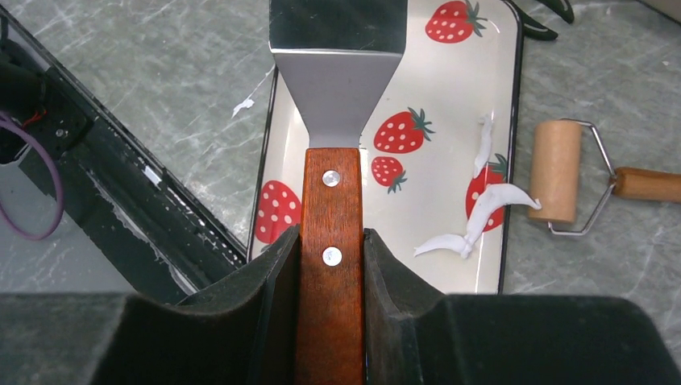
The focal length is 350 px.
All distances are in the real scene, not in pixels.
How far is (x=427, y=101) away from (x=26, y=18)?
0.589 metres

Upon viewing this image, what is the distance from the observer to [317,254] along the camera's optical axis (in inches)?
4.76

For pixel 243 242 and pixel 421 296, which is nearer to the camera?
pixel 421 296

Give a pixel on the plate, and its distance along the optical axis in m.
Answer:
(449, 80), 0.379 m

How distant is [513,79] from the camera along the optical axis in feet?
1.169

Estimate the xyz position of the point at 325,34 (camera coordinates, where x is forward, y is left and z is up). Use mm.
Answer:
(103, 4, 47)

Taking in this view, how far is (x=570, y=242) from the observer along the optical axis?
13.41 inches

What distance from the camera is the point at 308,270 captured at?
0.388ft

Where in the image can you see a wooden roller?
[554,171]

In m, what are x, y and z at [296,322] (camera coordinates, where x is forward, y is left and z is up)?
(0.110, 0.014, -0.041)

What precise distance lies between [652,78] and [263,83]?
0.416m

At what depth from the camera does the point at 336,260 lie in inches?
4.72

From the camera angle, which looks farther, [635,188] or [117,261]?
[117,261]

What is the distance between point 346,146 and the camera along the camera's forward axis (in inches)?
5.84

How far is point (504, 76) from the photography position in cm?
36.5

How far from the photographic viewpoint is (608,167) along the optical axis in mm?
340

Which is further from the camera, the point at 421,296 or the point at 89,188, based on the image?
the point at 89,188

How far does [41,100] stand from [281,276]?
553mm

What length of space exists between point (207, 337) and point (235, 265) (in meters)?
0.375
